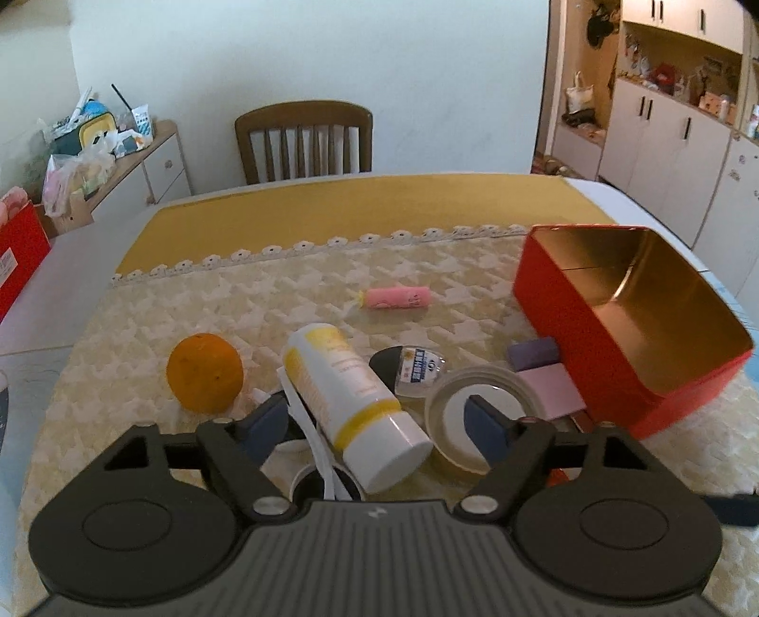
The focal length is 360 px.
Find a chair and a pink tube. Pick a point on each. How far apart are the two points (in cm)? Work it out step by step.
Chair: pixel (304, 140), depth: about 104.0 cm
Pink tube: pixel (396, 299), depth: about 29.4 cm
Gap in the image plane: about 61.4 cm
Depth gap = 104.0 - 29.4 = 74.6 cm
Distance = sqrt(gap in the image plane^2 + depth gap^2) = sqrt(61.4^2 + 74.6^2) = 96.6 cm
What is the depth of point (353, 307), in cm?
30.2
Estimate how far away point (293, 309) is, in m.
0.30
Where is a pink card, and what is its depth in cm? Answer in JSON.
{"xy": [550, 394], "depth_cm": 22.3}
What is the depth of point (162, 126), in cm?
87.1
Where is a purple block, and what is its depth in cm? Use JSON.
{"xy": [532, 354], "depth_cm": 24.6}
